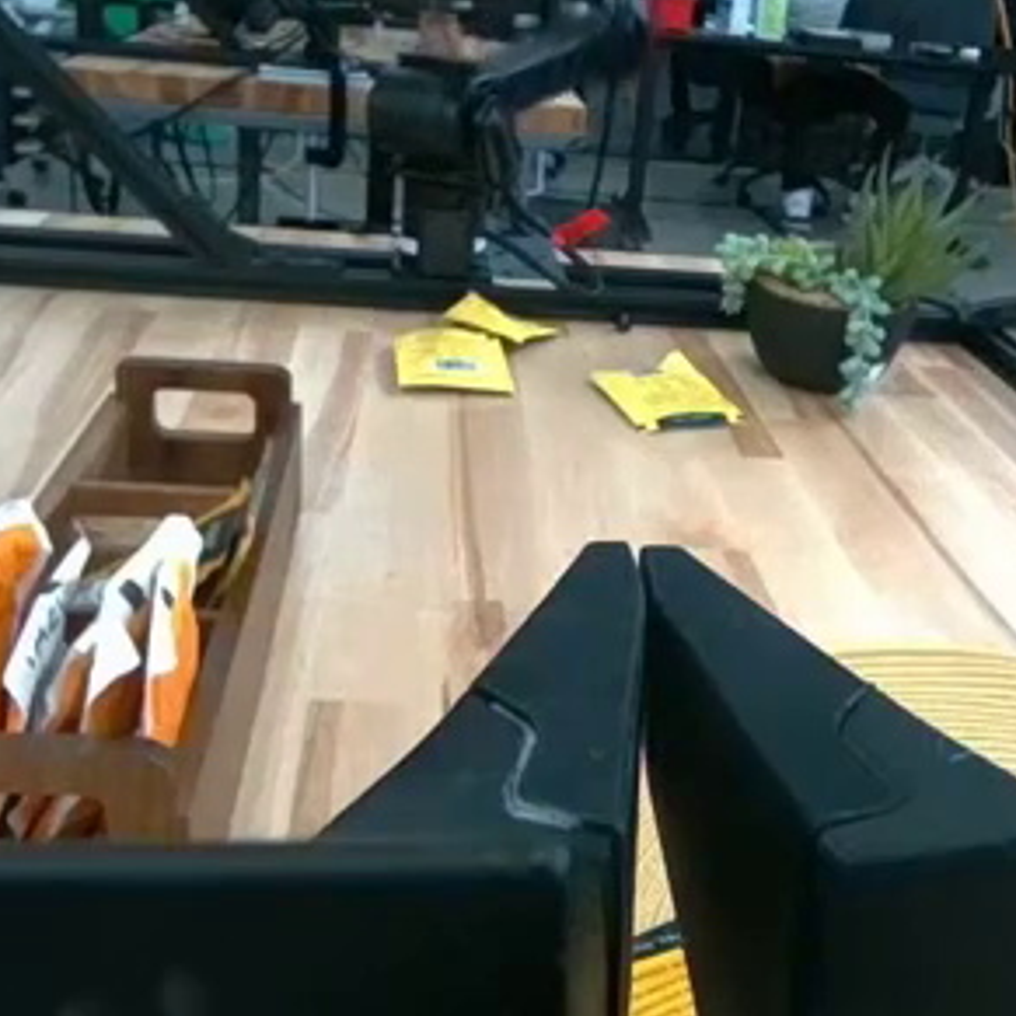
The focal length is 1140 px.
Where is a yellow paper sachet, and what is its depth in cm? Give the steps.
Position in the image: (441, 354)
Edge pixels: (395, 357), (503, 362)
Span in pixels = sqrt((503 - 395)^2 + (362 - 357)^2) = 108 px
Actual span: about 6.2 cm
Depth = focal length * actual span / span in pixels = 1140 * 6.2 / 108 = 65.4 cm
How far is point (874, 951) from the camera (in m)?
0.054
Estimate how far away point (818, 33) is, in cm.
415.2
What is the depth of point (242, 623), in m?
0.329
